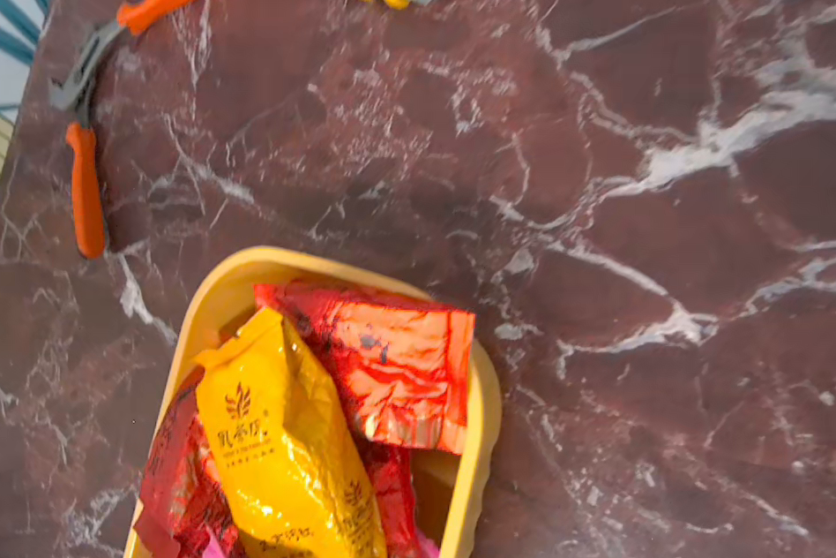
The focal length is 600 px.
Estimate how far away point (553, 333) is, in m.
0.276
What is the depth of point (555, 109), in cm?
29.2
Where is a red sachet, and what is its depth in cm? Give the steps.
Pixel: (388, 343)
Endpoints: (351, 425), (370, 292)
Size in pixels = sqrt((370 - 351)**2 + (425 - 292)**2) = 134 px
Physical size ~ 5.1 cm
Distance = focal length * physical size / size in pixels = 600 * 5.1 / 134 = 22.8 cm
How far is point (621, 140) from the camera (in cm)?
27.3
